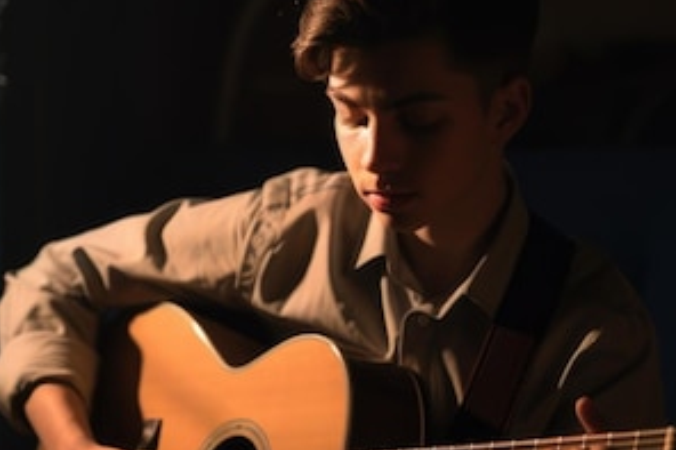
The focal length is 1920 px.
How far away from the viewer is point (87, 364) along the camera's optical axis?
2.29 meters

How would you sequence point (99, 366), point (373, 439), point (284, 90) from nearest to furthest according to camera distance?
point (373, 439) → point (99, 366) → point (284, 90)

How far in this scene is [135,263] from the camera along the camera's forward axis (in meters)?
2.28

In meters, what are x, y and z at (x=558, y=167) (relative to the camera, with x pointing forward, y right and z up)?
(2.38, 0.27, 0.07)

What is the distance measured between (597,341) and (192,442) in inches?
18.9

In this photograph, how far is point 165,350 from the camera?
2.23 metres

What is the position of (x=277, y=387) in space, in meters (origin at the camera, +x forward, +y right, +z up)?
(2.04, -0.06, -0.17)

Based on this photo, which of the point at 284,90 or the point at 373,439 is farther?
the point at 284,90

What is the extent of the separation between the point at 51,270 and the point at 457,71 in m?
0.63

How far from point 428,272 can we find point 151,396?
386 mm

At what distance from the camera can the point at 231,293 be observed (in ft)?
7.27

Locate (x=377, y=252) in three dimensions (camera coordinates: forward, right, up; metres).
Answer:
(2.07, 0.04, -0.03)

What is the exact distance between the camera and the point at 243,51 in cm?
288

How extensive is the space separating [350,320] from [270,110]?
0.99 metres

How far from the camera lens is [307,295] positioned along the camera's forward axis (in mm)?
2123

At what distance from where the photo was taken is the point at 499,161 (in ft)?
6.60

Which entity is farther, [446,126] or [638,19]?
[638,19]

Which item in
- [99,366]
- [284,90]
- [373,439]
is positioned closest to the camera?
[373,439]

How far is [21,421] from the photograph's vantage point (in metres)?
2.29

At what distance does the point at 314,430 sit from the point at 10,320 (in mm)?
514

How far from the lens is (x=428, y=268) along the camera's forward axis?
2050mm

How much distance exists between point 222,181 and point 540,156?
1.64 ft
